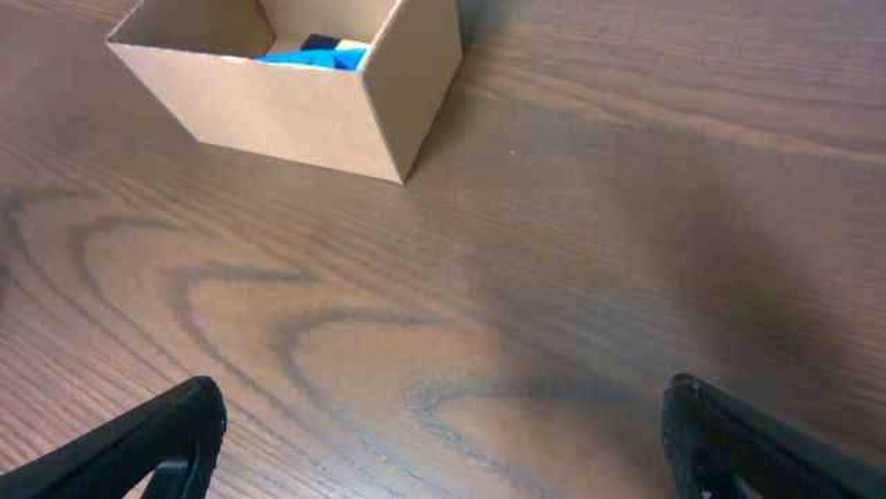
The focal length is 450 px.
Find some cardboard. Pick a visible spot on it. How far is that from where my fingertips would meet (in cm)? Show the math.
Where the fingertips would meet: pixel (438, 412), depth ≈ 9.5 cm
Cardboard: pixel (334, 118), depth ≈ 27.7 cm
Ahead = object depth − fingertip depth = 27.7 − 9.5 = 18.2 cm
Right of the fingertips ≈ -6.4 cm
Down from the fingertips ≈ -11.5 cm
Total distance = √(ahead² + right² + down²) = √(18.2² + (-6.4)² + (-11.5)²) = 22.5 cm
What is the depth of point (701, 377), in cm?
23.1
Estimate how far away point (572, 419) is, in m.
0.232
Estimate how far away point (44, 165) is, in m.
0.392
